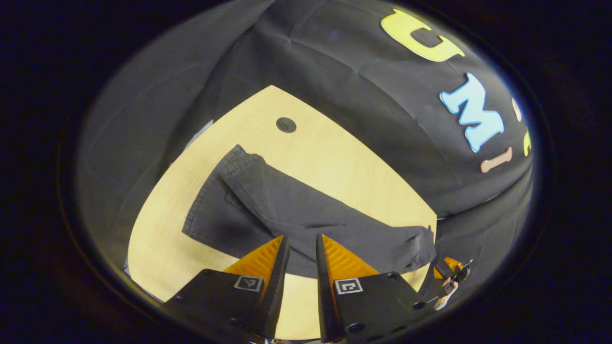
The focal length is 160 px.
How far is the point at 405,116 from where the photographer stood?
596 mm

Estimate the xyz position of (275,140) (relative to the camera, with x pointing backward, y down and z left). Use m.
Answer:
(-0.426, -0.114, 0.086)

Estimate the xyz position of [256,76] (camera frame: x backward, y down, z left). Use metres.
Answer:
(-0.791, -0.752, 0.329)

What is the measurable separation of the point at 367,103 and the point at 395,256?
78.4 cm

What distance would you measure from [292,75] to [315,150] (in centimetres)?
59.2

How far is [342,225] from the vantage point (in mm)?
391

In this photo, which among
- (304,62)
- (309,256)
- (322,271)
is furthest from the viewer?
(304,62)

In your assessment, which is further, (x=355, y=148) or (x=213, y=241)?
(x=355, y=148)

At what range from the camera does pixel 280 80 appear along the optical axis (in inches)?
29.28

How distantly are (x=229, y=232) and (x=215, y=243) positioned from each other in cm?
4.1

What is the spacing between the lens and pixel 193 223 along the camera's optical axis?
0.23 meters

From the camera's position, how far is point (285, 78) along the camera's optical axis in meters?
0.72

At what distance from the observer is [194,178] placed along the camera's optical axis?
27.2 cm

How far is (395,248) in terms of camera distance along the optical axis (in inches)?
17.32

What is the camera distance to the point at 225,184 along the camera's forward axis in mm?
297

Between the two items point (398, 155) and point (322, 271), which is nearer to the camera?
point (322, 271)

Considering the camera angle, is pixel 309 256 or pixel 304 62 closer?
pixel 309 256

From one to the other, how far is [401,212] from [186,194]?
0.76m

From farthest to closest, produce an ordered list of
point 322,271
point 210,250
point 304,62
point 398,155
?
point 398,155, point 304,62, point 210,250, point 322,271

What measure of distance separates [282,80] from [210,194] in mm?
826

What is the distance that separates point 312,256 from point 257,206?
0.18 meters

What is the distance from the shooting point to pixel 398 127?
26.15 inches

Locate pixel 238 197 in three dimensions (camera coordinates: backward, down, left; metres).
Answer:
(-0.292, 0.052, 0.138)
